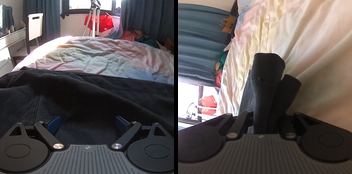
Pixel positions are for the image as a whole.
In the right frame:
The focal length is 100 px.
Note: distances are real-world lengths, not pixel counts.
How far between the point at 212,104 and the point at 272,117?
155.4 cm

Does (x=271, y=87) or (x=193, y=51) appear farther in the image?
(x=193, y=51)

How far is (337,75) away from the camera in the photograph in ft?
0.309

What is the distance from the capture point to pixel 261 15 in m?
0.321

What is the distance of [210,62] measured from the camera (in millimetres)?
1486

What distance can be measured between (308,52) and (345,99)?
0.285 feet

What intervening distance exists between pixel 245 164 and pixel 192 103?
1.695 m

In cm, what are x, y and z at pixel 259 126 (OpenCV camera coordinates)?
(-0.5, 3.5, 8.3)

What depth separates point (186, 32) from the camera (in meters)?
1.126

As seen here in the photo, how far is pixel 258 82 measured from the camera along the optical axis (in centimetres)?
8.3

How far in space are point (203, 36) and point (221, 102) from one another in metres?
1.397

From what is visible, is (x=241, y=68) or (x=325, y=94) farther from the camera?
(x=241, y=68)

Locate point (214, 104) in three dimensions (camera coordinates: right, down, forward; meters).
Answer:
(-0.787, 0.277, 1.393)

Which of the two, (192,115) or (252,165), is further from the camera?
(192,115)

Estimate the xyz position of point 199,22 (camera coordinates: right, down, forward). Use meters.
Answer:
(-1.138, -1.118, 1.190)

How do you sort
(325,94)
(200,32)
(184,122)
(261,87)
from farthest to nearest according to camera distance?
1. (184,122)
2. (200,32)
3. (325,94)
4. (261,87)

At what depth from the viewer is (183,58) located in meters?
1.221

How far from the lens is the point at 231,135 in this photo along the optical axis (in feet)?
0.187

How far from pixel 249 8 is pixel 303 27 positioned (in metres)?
0.534

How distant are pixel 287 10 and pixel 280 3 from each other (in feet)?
0.201

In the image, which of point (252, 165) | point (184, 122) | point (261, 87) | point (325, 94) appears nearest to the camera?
point (252, 165)

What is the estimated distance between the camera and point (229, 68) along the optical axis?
23.55 inches

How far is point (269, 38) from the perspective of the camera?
255 mm
